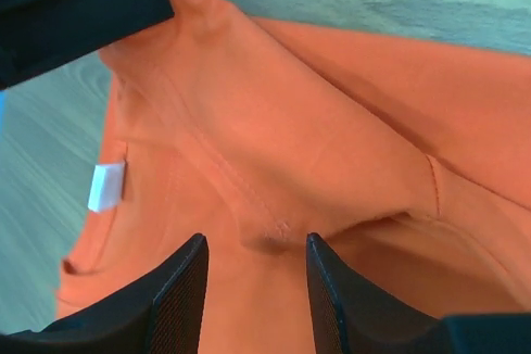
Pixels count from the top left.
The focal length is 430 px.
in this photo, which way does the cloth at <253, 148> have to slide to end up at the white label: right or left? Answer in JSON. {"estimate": "left"}
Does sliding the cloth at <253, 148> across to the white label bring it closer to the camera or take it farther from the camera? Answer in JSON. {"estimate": "farther"}
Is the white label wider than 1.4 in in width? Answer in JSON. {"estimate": false}
